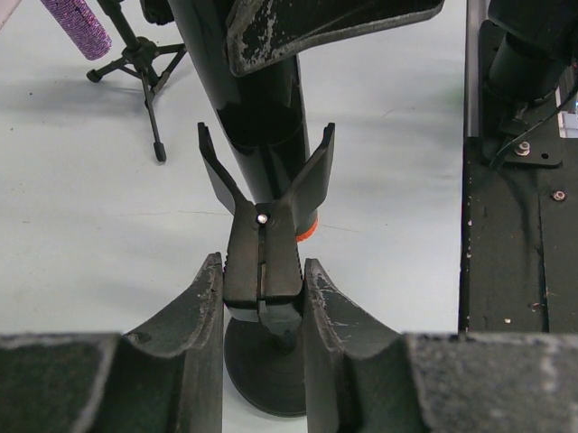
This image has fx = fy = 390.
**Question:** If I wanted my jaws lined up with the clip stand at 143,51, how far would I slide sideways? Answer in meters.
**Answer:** left 0.148 m

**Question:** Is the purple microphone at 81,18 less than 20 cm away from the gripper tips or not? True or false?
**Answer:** false

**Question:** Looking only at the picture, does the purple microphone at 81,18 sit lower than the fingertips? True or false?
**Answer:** false

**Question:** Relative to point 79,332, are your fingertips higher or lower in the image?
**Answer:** higher

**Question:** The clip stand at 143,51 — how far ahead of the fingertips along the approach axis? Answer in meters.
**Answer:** around 0.347 m

